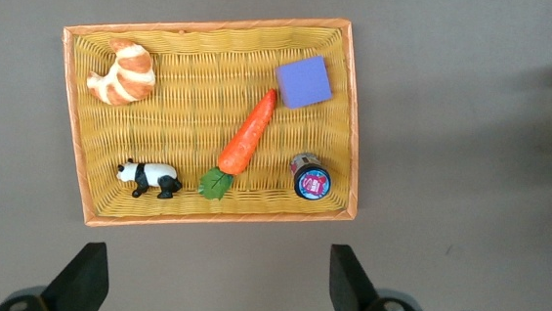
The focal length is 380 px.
Query: From this photo, how wide is the purple-blue block at <303, 79>?
Result: 6.8 cm
Query: The croissant at <129, 80> is how far from the camera?
Result: 53.0 cm
Query: how long is the thing, the basket at <214, 67>
Result: 40.0 cm
Query: Could a parallel gripper set to 11 cm close around the basket at <214, 67>? Reply YES or NO.
Result: NO
Query: depth from camera for the purple-blue block at <303, 79>
Result: 51.6 cm
